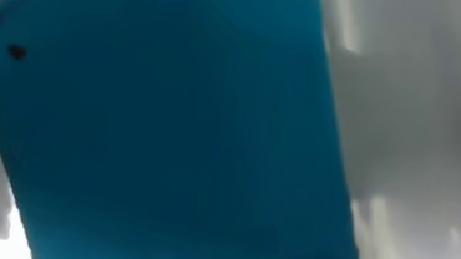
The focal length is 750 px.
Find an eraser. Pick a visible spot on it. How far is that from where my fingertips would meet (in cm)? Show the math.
Where the fingertips would meet: at (213, 239), depth ≈ 12.0 cm
Eraser: at (163, 142), depth ≈ 11.1 cm
Ahead = object depth - fingertip depth = 11.1 - 12.0 = -0.9 cm
Right of the fingertips ≈ -0.8 cm
Down from the fingertips ≈ -1.7 cm
Distance = √(ahead² + right² + down²) = √((-0.9)² + (-0.8)² + (-1.7)²) = 2.1 cm
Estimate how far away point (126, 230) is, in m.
0.11
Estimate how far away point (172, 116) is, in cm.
11.0
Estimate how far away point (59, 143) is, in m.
0.11
